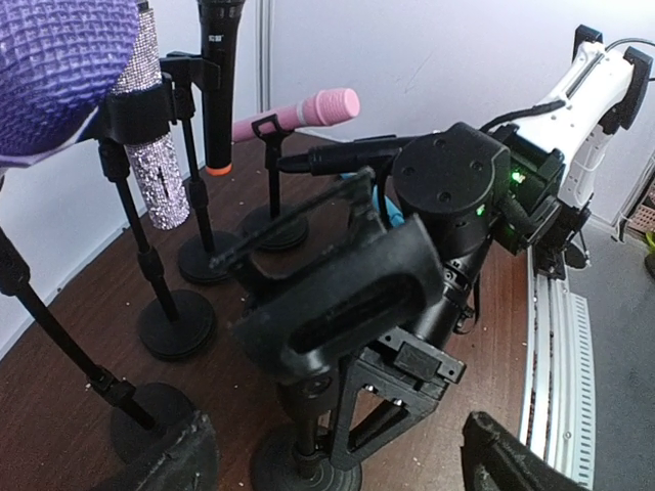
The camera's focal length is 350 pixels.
**Were the photo reflected across its horizontal midline, where would the black microphone at (219, 14) end up, left or right?**
left

**With the least rotation, the arm should get the black microphone at (219, 14) off the edge of the image. Should the camera yaw left or right?**
right

